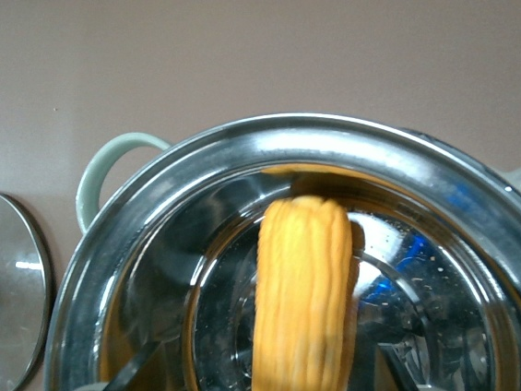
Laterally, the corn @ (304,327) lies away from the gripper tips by 0.014 metres to the right.
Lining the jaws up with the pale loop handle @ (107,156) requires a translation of 0.091 metres to the left and 0.092 metres up.
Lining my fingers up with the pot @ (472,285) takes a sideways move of 0.101 metres to the right.
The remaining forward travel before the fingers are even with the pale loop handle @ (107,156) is 0.038 metres.
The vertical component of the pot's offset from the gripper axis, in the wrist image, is 0.025 metres up.
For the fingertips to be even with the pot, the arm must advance 0.020 metres.
